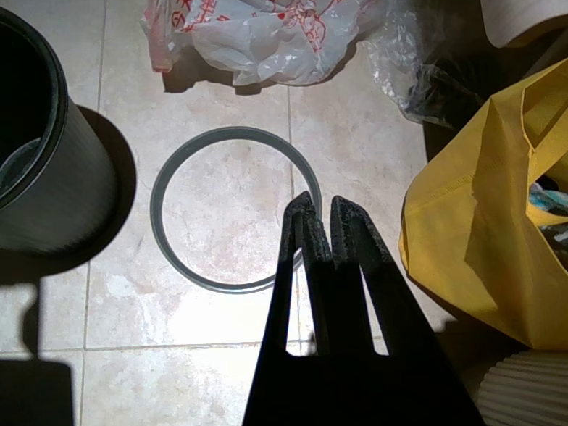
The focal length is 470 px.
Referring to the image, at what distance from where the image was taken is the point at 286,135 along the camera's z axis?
0.803 meters

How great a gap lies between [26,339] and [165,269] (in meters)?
0.224

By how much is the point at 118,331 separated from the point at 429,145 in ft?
1.961

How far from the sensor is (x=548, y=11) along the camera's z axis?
1.101ft

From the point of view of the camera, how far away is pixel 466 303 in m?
0.652

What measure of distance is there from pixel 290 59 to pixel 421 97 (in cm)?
23.7

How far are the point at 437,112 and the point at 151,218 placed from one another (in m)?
0.509

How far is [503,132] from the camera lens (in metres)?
0.453

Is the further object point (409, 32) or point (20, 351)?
point (409, 32)

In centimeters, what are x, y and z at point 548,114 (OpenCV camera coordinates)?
(23.7, -8.9, 41.5)

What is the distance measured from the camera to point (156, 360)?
2.221 ft

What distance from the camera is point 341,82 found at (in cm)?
84.7

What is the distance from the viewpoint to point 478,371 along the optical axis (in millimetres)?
684

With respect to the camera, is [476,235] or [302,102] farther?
[302,102]

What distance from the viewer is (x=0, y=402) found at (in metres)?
0.656

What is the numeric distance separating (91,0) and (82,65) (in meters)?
0.141

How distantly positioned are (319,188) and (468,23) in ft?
1.299

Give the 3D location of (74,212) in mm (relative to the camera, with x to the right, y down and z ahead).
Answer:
(-267, 0, 597)

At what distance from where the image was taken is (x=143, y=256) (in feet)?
2.365

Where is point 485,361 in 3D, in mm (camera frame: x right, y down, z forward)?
(315, 232, 716)

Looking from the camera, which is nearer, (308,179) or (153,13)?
(153,13)
